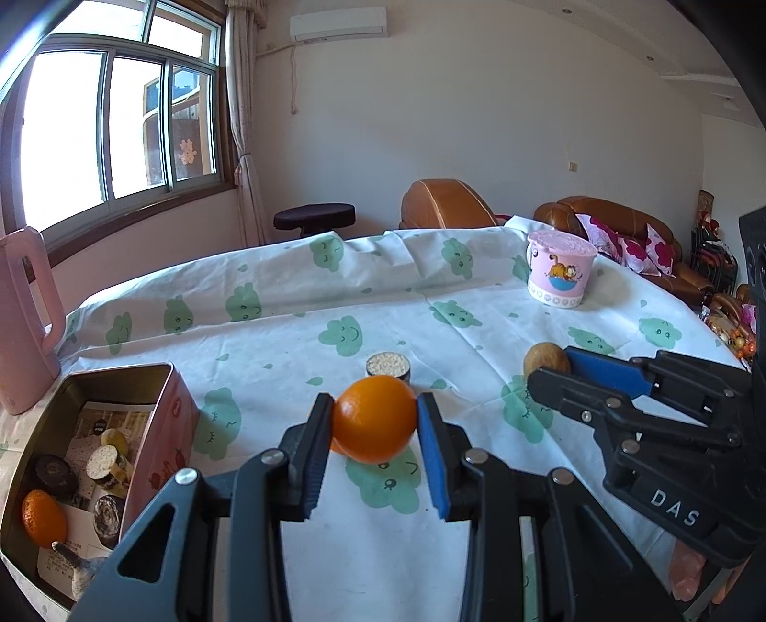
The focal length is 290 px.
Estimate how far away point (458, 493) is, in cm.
6.8
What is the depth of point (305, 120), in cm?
190.7
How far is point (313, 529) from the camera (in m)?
0.129
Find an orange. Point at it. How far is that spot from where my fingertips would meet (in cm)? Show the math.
Where the fingertips would meet: at (374, 403), depth ≈ 13.1 cm
Orange: at (374, 419), depth ≈ 10.7 cm
Ahead = object depth − fingertip depth = 10.7 − 13.1 = -2.4 cm
Right of the fingertips ≈ 0.0 cm
Down from the fingertips ≈ 0.0 cm
Total distance = √(ahead² + right² + down²) = √((-2.4)² + 0.0² + 0.0²) = 2.4 cm
